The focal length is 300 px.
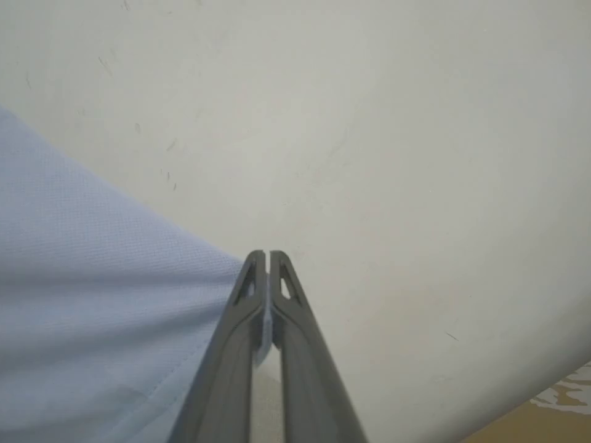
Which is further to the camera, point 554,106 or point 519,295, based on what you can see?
point 519,295

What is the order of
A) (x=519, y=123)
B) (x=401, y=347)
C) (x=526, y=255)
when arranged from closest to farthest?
(x=519, y=123)
(x=526, y=255)
(x=401, y=347)

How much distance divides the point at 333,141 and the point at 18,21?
0.54 m

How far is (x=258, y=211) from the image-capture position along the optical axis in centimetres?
55.2

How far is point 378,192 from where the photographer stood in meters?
0.55

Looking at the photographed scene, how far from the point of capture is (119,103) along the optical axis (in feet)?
1.56

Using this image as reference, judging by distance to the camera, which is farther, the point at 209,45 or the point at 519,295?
the point at 519,295

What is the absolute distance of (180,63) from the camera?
458mm

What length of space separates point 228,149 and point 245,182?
0.212ft

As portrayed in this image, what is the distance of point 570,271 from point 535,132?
0.30 m

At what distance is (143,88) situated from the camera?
18.40 inches

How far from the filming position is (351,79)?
482 mm

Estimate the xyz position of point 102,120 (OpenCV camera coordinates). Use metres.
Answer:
(-0.328, -0.173, 0.486)

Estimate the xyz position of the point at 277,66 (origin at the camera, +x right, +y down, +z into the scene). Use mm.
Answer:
(-28, -243, 473)

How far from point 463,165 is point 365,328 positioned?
14.70 inches

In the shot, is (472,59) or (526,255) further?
(526,255)

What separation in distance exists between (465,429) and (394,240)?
591 mm

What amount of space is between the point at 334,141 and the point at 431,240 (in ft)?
0.85

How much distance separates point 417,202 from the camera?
0.55 meters

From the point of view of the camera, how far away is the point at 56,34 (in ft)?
1.42

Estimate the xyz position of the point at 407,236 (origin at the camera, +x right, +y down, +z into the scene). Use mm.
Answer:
(206, 28, 580)

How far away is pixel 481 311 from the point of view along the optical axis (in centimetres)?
64.8

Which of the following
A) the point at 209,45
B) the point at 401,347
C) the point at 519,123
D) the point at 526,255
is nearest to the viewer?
the point at 209,45
